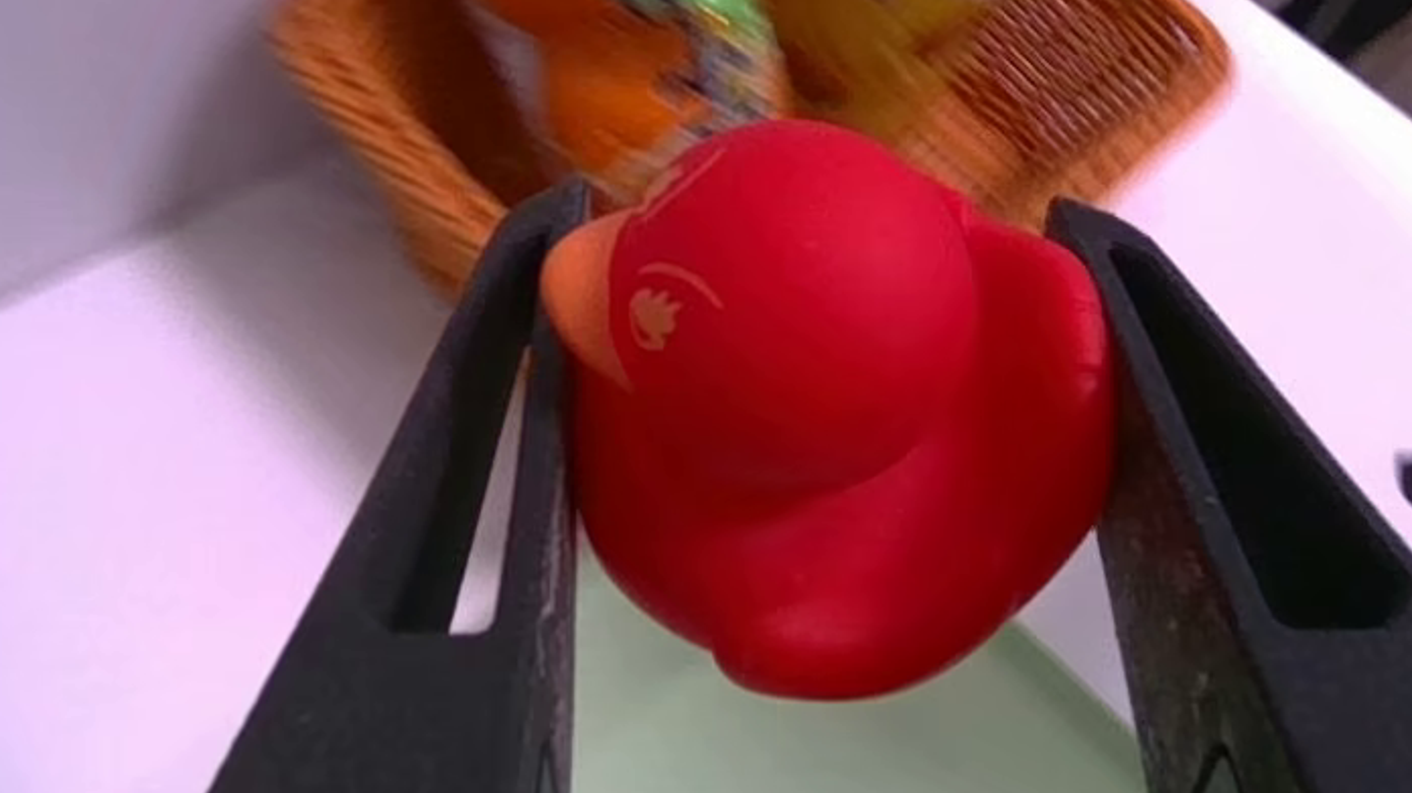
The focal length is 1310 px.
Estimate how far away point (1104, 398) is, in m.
0.114
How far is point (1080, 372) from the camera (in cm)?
11.4
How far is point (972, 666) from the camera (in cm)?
38.0
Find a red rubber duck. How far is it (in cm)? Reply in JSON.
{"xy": [834, 339], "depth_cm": 10.2}
